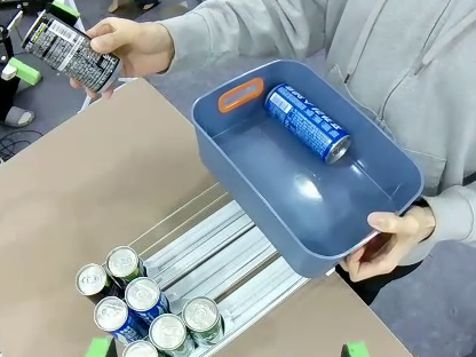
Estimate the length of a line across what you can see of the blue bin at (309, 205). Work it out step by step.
Actual size ≈ 28.5 cm
Opposite edges: (237, 78), (370, 236)
Apparent size = √((370 − 237)² + (236 − 78)²) = 207 px
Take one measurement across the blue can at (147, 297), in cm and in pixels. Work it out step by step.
Actual size ≈ 5.0 cm
Opposite edges: (131, 309), (159, 289)
Apparent size = √((159 − 131)² + (309 − 289)²) = 34 px
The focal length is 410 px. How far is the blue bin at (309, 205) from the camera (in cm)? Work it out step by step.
Depth = focal length × actual size ÷ apparent size = 410 × 28.5 ÷ 207 = 56.4 cm
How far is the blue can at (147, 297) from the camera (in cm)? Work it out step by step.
Depth = focal length × actual size ÷ apparent size = 410 × 5.0 ÷ 34 = 60.3 cm
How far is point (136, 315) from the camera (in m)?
0.606
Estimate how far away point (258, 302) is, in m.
0.705
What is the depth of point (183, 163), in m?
0.849
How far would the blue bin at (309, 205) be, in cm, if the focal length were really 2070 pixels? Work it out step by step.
Depth = focal length × actual size ÷ apparent size = 2070 × 28.5 ÷ 207 = 285.0 cm
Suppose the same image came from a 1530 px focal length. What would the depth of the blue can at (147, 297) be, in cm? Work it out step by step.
Depth = focal length × actual size ÷ apparent size = 1530 × 5.0 ÷ 34 = 225.0 cm
